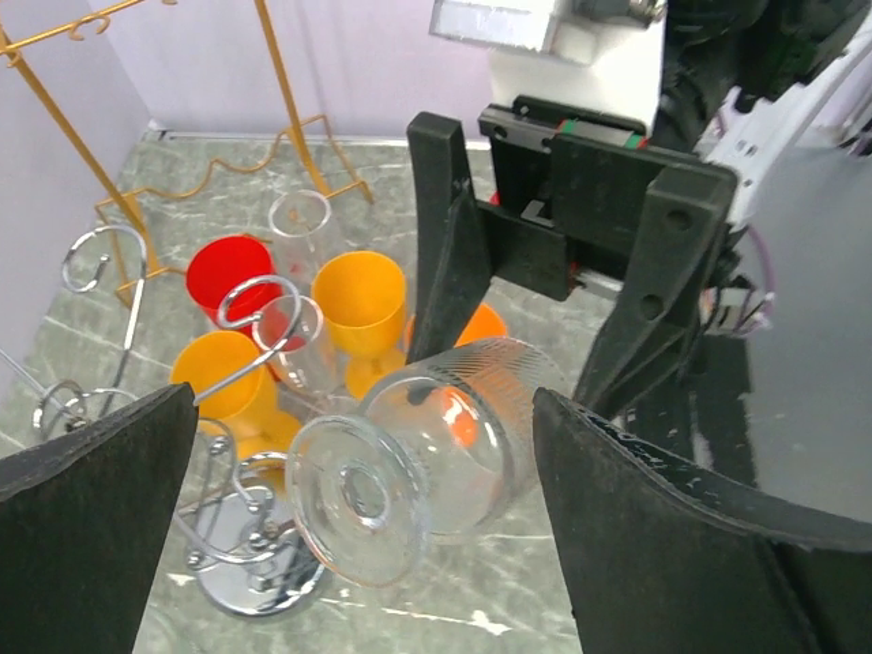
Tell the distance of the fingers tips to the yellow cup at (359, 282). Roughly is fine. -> 17 inches
